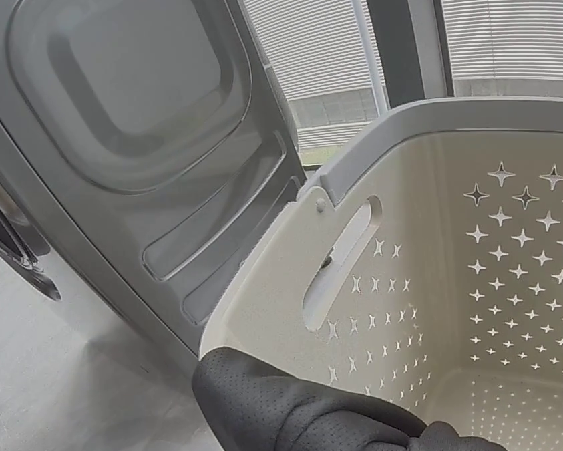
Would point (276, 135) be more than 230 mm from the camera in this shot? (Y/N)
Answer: Y
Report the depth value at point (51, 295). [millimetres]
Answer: 561 mm
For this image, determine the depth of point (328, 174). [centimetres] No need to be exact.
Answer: 21 cm
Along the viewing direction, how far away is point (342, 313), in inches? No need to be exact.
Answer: 9 in
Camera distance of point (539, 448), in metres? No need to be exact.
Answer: 0.27 m
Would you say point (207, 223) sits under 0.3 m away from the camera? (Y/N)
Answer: N
